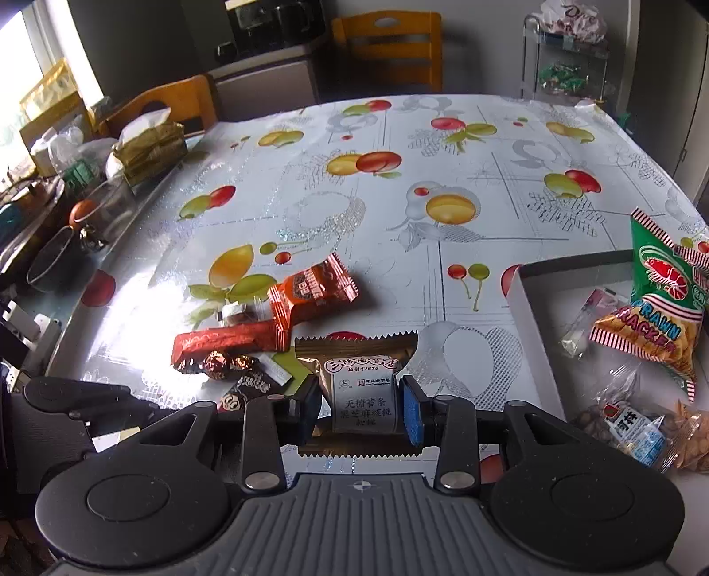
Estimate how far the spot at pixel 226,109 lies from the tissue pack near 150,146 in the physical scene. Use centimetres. 73.2cm
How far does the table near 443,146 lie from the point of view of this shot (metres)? 0.413m
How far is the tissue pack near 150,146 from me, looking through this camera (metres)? 0.469m
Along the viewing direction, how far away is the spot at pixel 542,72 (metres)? 0.938m
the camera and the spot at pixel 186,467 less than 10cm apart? yes
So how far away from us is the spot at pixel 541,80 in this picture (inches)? 37.9in
